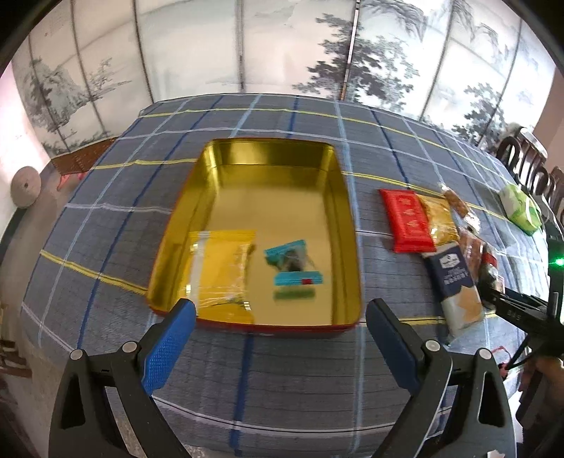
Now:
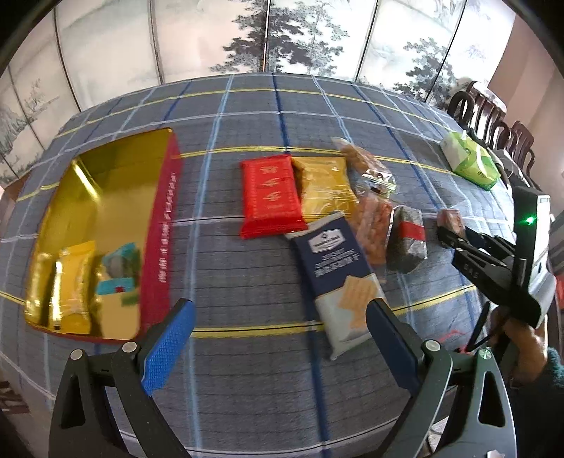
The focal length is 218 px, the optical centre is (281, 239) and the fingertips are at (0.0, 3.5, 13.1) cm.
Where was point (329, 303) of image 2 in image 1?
[452, 303]
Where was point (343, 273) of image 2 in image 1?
[460, 284]
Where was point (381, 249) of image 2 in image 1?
[475, 271]
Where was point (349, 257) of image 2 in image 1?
[462, 273]
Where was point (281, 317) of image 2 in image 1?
[423, 312]
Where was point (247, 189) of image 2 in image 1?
[394, 214]
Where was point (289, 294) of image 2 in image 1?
[426, 296]
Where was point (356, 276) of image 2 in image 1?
[466, 286]
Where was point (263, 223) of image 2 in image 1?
[409, 243]
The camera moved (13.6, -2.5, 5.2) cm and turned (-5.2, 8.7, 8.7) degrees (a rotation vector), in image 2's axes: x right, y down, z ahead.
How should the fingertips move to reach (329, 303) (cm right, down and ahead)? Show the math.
Match in image 1: (452, 303)
Lens distortion: too large to triangulate
Depth ≈ 16.6 cm
Right of the camera ≈ 3.9 cm
Down from the camera ≈ 5.1 cm
From the fingertips = (right, down, depth) − fingertips = (3.9, 5.1, 16.6) − (0.0, 3.5, 13.1) = (3.9, 1.6, 3.5) cm
Between the fingers? no
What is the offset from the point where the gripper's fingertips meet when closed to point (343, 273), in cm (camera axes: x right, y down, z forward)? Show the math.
Match in image 1: (460, 284)
Lens distortion: too large to triangulate
Depth ≈ 17.3 cm
Right of the camera ≈ 5.2 cm
Down from the camera ≈ 2.8 cm
From the fingertips = (right, down, depth) − fingertips = (5.2, 2.8, 17.3) − (0.0, 3.5, 13.1) = (5.2, -0.7, 4.2) cm
Between the fingers? no
